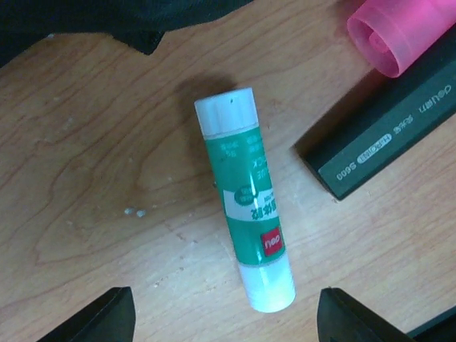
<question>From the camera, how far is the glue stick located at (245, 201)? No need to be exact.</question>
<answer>approx. 11 cm</answer>
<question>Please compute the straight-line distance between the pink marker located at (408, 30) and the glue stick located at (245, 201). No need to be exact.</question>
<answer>approx. 8 cm</answer>
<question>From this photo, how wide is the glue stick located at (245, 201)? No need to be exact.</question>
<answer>approx. 2 cm</answer>
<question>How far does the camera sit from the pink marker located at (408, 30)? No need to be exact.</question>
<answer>approx. 10 cm</answer>
